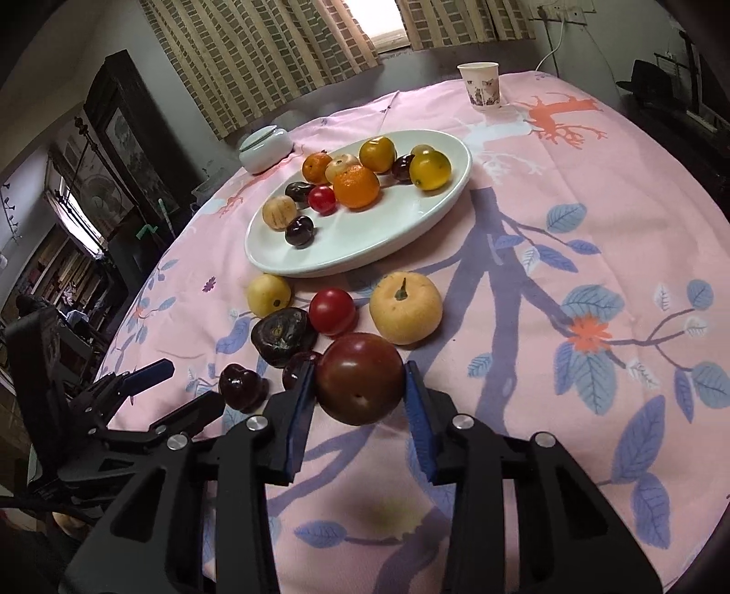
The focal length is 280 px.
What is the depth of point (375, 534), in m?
0.096
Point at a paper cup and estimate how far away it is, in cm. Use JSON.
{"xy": [480, 77], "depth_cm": 31.7}
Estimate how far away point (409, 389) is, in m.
0.107
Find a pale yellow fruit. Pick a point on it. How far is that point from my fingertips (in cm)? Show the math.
Where the fingertips would meet: pixel (363, 376), depth ≈ 12.9 cm
Pale yellow fruit: pixel (406, 308), depth ≈ 15.6 cm
Ahead = object depth − fingertip depth = 15.6 − 12.9 = 2.7 cm
Right of the fingertips ≈ 2.4 cm
Down from the fingertips ≈ -3.1 cm
Distance = √(ahead² + right² + down²) = √(2.7² + 2.4² + (-3.1)²) = 4.8 cm
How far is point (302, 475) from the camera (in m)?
0.137
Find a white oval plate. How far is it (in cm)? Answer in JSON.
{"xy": [351, 240], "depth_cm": 25.5}
